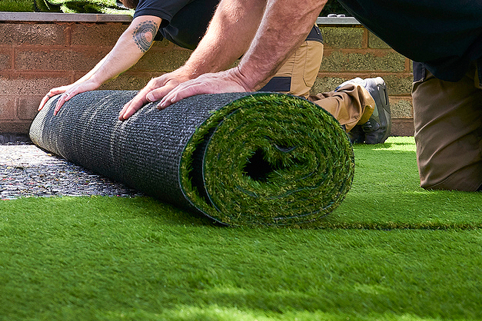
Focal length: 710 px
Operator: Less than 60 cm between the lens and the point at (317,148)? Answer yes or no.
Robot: No
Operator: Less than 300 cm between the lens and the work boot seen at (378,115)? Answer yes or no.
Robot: Yes
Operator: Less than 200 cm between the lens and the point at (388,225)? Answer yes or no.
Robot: Yes
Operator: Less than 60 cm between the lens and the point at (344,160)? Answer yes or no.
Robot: No
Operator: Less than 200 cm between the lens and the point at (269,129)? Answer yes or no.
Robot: Yes
